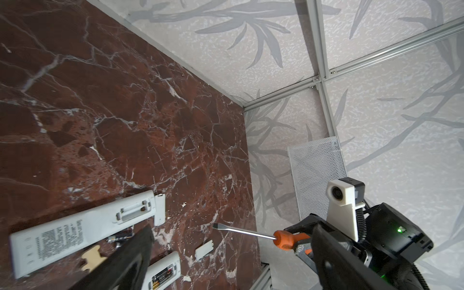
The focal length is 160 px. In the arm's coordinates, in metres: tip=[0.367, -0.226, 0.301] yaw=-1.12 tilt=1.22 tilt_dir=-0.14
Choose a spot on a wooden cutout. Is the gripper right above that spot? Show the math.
Wooden cutout: at (90, 255)
Where the gripper would land: (67, 231)
Gap right in the picture ≈ 0.042 m
Gap up in the picture ≈ -0.033 m
Picture right, in the arm's axes = (cos(yaw), sin(yaw)) = (cos(-1.12), sin(-1.12)) = (0.436, -0.900)
Picture up, in the arm's axes = (-sin(yaw), cos(yaw)) = (0.900, 0.436)
Move = gap right × picture right + gap up × picture up = 0.042 × (0.436, -0.900) + (-0.033) × (0.900, 0.436) = (-0.011, -0.052) m
New position = tip + move = (0.367, -0.226) + (-0.011, -0.052) = (0.356, -0.278) m
Length of the move = √((-0.011)² + (-0.052)²) = 0.053 m
Lined up (within 0.02 m)? 0.053 ≥ 0.02, so no
